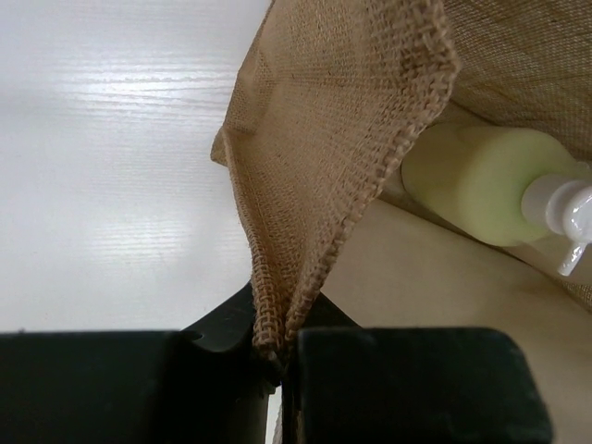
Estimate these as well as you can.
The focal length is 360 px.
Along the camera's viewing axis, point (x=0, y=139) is 28.2 cm out.
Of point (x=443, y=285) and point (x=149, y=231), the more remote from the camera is point (x=149, y=231).
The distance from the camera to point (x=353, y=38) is 9.5 cm.
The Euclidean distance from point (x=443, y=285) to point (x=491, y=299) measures 3.5 cm.
